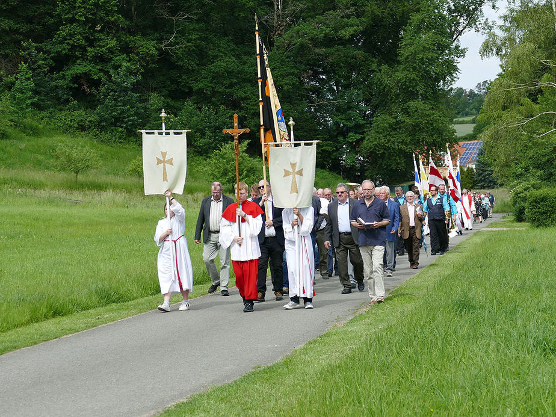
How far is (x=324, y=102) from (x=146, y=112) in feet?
49.9

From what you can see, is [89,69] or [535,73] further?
[89,69]

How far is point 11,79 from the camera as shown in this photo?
49.3 metres

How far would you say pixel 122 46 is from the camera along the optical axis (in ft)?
181

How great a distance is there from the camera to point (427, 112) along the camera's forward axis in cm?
5453

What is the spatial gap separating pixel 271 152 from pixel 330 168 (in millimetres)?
49267

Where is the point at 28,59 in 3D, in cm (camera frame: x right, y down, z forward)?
(-1855, -1105, 5178)

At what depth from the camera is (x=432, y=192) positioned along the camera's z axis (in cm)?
2164

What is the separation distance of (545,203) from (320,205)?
16.4 meters

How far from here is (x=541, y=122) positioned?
1586 inches

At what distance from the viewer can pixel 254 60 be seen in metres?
56.6

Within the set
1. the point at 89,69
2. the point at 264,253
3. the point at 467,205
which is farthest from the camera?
the point at 89,69

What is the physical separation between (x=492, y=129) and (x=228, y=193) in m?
15.9

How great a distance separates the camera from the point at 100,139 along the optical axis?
50281 mm

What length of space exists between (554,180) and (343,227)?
32.6m

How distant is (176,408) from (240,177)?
30.3m

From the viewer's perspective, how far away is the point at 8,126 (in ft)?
147

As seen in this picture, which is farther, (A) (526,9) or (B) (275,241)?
(A) (526,9)

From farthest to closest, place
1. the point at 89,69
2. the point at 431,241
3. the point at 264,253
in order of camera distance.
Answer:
the point at 89,69 > the point at 431,241 > the point at 264,253

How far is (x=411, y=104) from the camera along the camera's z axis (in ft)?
181

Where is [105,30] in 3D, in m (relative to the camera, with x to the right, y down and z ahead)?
(-13.59, -13.99, 54.69)

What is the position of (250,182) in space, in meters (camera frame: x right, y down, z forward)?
(-1.46, -1.35, 36.44)

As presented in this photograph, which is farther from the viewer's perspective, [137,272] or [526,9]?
[526,9]
